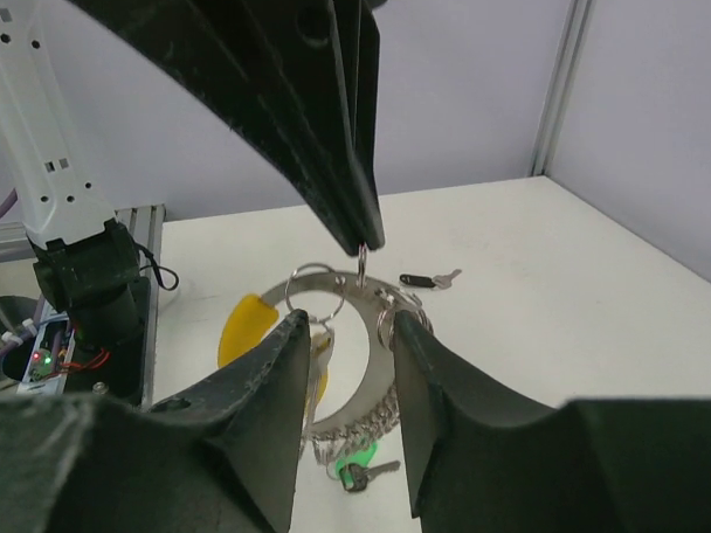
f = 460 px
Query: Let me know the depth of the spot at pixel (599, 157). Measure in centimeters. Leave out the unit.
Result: 78.2
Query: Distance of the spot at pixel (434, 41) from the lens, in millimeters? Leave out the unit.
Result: 729
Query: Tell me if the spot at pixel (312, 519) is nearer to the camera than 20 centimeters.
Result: No
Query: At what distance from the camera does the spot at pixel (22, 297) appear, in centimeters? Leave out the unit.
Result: 61.4
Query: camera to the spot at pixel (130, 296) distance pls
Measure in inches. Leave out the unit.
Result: 18.7
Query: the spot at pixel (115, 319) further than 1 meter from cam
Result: No
